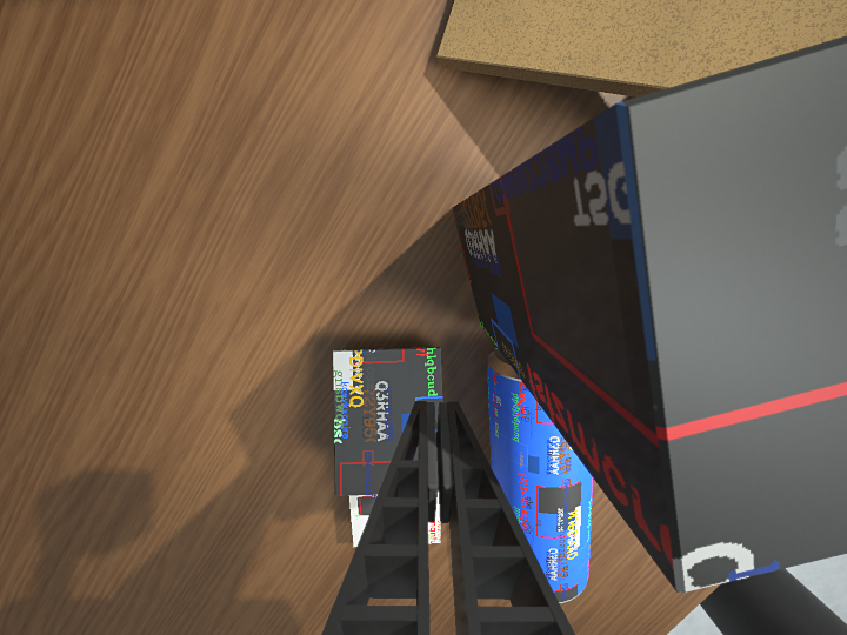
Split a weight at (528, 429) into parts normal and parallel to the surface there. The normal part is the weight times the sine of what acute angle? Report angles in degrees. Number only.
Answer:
59
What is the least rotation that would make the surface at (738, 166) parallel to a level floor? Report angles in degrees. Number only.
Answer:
0
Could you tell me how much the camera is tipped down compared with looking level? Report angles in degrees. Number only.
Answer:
76
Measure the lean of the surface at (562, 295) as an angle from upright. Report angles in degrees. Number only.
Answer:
0
